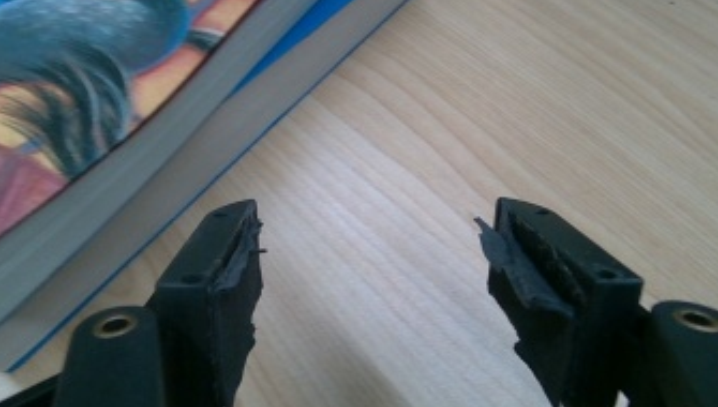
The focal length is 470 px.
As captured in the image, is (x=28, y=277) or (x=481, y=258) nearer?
(x=28, y=277)

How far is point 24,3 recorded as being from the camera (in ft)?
0.396

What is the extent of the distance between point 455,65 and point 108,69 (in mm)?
150

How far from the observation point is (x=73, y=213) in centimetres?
9.6

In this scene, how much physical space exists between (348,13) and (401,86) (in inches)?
1.53

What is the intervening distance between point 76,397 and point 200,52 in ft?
0.293

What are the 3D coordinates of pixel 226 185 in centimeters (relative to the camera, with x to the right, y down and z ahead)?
(-4.6, -0.6, 15.9)

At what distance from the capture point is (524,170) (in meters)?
0.187

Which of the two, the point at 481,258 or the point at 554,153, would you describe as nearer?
the point at 481,258

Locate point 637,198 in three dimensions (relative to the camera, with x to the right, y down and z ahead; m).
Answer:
(0.110, -0.002, 0.189)

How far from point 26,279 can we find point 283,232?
0.247 feet

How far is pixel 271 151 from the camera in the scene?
0.170 metres

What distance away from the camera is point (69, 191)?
0.092 m

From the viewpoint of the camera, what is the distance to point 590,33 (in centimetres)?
24.6

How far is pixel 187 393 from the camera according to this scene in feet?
0.230

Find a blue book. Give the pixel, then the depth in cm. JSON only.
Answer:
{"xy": [335, 11], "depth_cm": 16.5}

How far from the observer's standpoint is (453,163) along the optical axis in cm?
18.2

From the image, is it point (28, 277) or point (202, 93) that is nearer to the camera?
point (28, 277)
